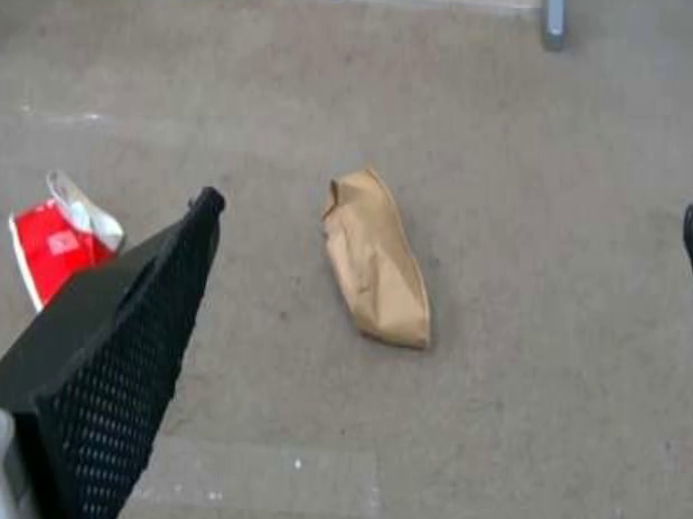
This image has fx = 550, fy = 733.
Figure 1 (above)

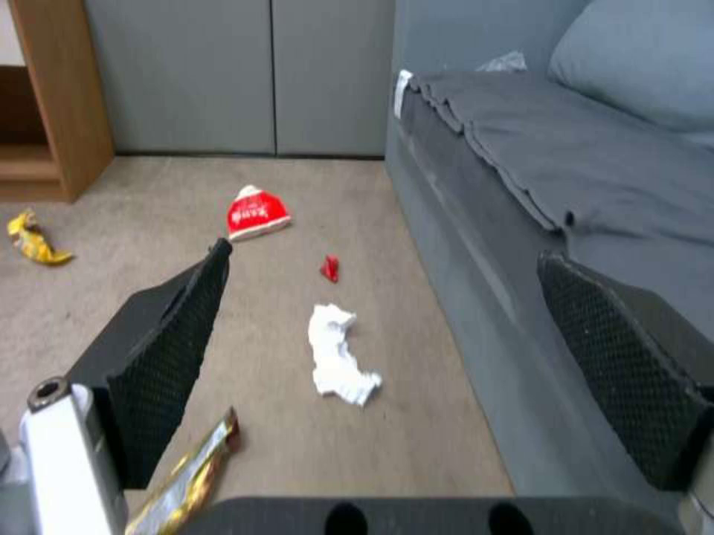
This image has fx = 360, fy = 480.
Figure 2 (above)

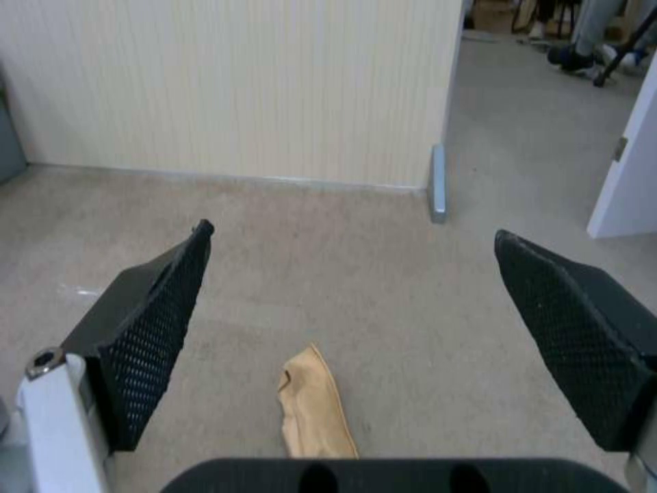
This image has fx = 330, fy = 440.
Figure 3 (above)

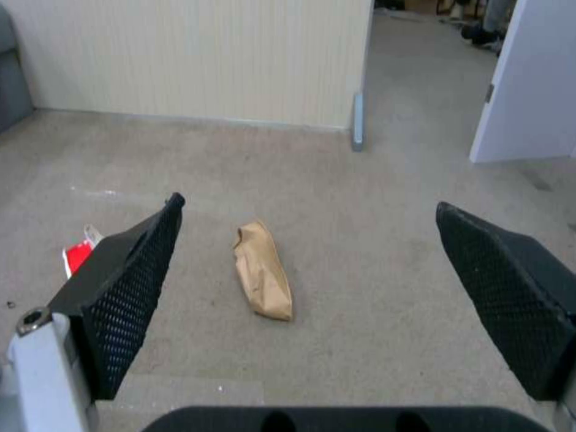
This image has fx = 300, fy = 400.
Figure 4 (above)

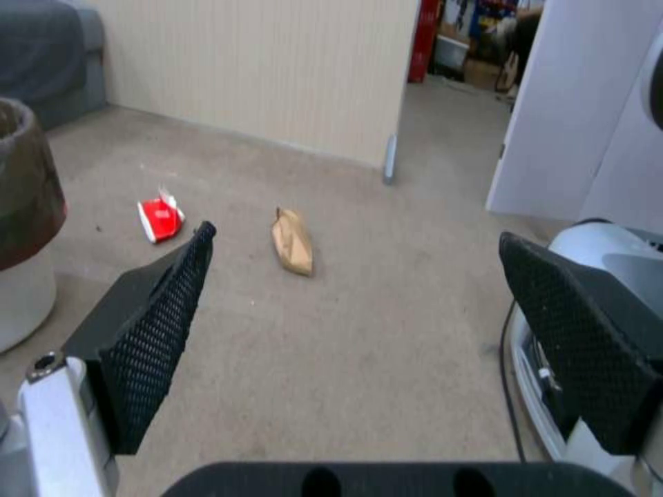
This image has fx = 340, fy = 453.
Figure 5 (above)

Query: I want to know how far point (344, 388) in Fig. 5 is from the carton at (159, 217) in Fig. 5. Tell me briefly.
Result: 57.9 cm or so.
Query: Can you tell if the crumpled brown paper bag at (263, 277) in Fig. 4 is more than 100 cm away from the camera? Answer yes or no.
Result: No.
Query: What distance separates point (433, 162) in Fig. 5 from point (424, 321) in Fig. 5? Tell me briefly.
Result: Straight line: 99.4 cm.
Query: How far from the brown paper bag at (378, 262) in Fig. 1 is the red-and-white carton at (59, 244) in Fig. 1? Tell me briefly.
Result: It comes to 34.8 cm.
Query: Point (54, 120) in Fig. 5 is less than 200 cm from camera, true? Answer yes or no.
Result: Yes.
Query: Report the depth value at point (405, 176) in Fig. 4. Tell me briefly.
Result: I'd say 93.7 cm.
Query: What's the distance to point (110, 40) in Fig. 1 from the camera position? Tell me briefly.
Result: That's 101.1 cm.
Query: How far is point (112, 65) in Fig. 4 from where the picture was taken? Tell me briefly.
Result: 108.3 cm or so.
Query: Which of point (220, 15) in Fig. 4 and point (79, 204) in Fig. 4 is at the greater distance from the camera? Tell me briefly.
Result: Probably point (220, 15) in Fig. 4.
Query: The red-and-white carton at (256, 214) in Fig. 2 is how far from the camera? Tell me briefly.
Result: Depth: 93.2 cm.
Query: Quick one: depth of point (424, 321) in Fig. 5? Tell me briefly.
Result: The depth is 77.5 cm.
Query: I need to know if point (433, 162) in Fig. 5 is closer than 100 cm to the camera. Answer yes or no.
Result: No.
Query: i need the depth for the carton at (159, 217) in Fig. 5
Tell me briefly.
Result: That's 85.6 cm.
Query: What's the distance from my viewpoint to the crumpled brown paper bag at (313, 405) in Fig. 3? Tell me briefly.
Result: Roughly 45.4 cm.
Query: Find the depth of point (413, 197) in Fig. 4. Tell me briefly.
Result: 86.1 cm, roughly.
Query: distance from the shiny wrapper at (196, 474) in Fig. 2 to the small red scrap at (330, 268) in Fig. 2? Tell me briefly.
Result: 43.7 cm or so.
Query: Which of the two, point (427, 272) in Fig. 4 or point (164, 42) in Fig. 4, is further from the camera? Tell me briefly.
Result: Point (164, 42) in Fig. 4, by depth.
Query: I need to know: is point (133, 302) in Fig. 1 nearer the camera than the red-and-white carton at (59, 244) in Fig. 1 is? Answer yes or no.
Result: Yes.
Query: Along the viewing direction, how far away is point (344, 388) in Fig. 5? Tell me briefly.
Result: Approximately 60.6 cm.
